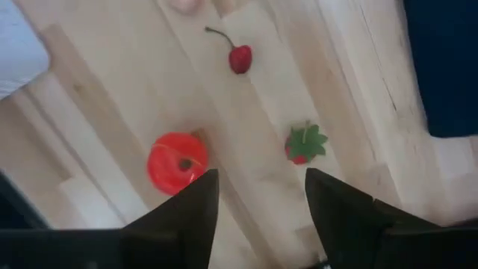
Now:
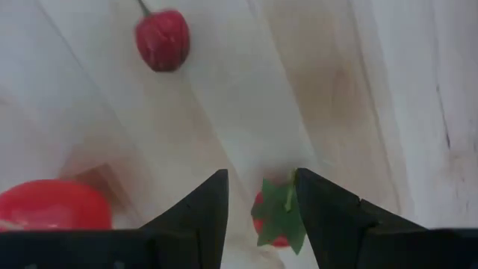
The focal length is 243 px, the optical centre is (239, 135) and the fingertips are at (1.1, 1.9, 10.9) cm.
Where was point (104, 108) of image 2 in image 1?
[205, 95]
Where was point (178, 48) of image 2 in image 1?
[247, 63]
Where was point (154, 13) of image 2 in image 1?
[236, 46]
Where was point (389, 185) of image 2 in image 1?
[362, 132]
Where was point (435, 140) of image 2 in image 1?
[387, 106]
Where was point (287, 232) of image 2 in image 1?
[303, 154]
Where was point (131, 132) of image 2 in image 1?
[218, 108]
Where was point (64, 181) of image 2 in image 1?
[186, 134]
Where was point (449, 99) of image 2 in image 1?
[391, 84]
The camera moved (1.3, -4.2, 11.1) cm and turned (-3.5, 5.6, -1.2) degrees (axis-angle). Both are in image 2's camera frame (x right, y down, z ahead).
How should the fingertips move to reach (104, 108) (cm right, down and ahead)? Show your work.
Same point in image 1: (205, 95)
Lens distortion: small
Without the rotation = (205, 95) rotated by (3.5, -5.6, 1.2) degrees = (181, 78)
Disparity in x = 181 - 104 = 77 px
Pixels from centre = 181 - 239 = -58 px
Depth = (focal length × move right - pixels from centre × move ahead) / disparity = (243 × 1.3 - (-58) × 11.1) / 77 = (315.9 - (-643.8)) / 77 = 959.7 / 77 = 12.5 cm
Right of the camera = (x - centre x) × depth / focal length = (104 - 239) × 12.5 / 243 = -6.9 cm
Down from the camera = (y - centre y) × depth / focal length = (108 - 135) × 12.5 / 243 = -1.4 cm
From the fingertips = (right, down, depth) - fingertips = (-6.9, -1.4, 12.5) - (1.1, 1.9, 10.9) = (-8.0, -3.3, 1.6) cm
Is that point where the fingertips would close? no
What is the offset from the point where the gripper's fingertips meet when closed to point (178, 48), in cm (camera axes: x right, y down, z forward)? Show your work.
Same point in image 1: (247, 63)
Lens distortion: small
Without the rotation = (247, 63) rotated by (3.5, -5.6, 1.2) degrees = (225, 46)
Disparity in x = 225 - 178 = 47 px
Pixels from centre = 225 - 239 = -14 px
Depth = (focal length × move right - pixels from centre × move ahead) / disparity = (243 × 1.3 - (-14) × 11.1) / 47 = (315.9 - (-155.4)) / 47 = 471.3 / 47 = 10.0 cm
Right of the camera = (x - centre x) × depth / focal length = (178 - 239) × 10.0 / 243 = -2.5 cm
Down from the camera = (y - centre y) × depth / focal length = (48 - 135) × 10.0 / 243 = -3.6 cm
From the fingertips = (right, down, depth) - fingertips = (-2.5, -3.6, 10.0) - (1.1, 1.9, 10.9) = (-3.6, -5.5, -0.9) cm
Is that point where the fingertips would close? no
